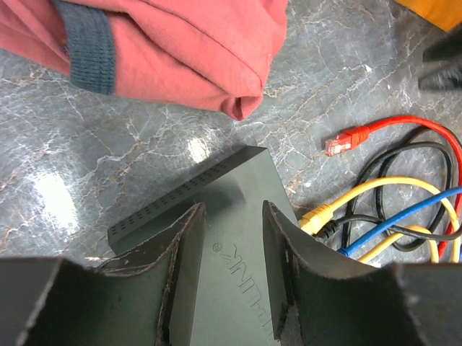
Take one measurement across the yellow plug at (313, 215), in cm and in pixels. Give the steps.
Actual span ≈ 1.4 cm
Opposite edges: (309, 211), (323, 225)
Span in pixels = √((323 - 309)² + (225 - 211)²) = 20 px
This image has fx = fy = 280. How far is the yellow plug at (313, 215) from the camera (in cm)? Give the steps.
Distance from the camera = focal length × actual span / span in pixels = 280 × 1.4 / 20 = 19.6 cm
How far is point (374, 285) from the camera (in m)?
0.038
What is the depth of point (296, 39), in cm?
19.2
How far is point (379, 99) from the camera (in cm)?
23.5
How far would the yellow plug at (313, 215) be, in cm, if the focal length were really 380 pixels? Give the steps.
Distance from the camera = focal length × actual span / span in pixels = 380 × 1.4 / 20 = 26.6 cm
